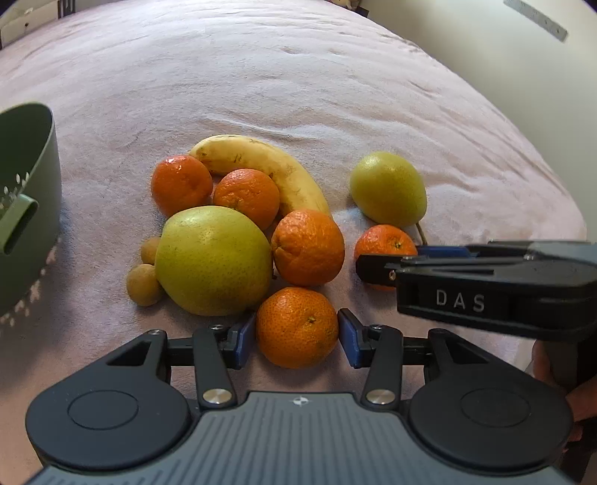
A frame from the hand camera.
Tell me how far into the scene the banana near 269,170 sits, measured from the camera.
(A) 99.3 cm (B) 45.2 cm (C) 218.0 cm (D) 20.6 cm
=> (D)
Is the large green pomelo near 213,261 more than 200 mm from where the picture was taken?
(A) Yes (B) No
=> (B)
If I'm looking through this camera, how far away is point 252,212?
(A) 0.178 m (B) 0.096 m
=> (A)
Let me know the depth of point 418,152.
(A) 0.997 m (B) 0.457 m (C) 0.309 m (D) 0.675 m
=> (C)
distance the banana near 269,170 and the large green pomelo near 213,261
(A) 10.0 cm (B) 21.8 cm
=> (A)
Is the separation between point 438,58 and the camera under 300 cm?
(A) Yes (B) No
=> (A)
